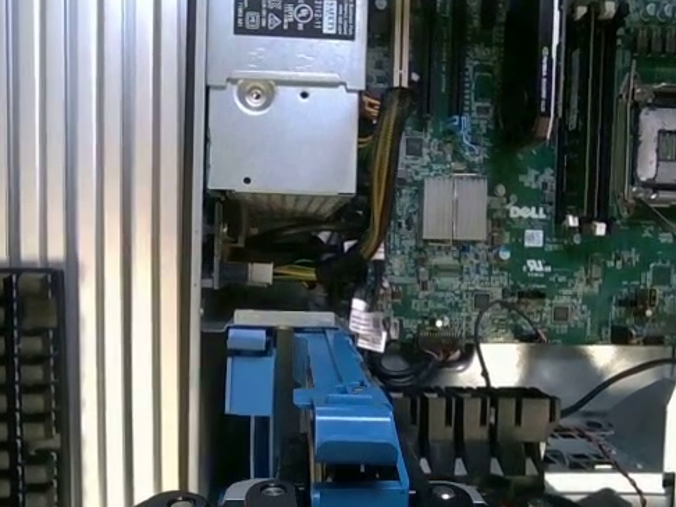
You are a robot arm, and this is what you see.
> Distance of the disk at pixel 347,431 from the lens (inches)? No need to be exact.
5 inches
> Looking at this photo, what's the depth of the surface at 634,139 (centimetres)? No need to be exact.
40 centimetres
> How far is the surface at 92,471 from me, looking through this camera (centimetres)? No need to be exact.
38 centimetres
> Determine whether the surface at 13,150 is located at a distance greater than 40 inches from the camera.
no
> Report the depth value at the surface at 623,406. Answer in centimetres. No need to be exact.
36 centimetres
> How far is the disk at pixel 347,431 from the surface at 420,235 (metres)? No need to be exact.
0.27 metres
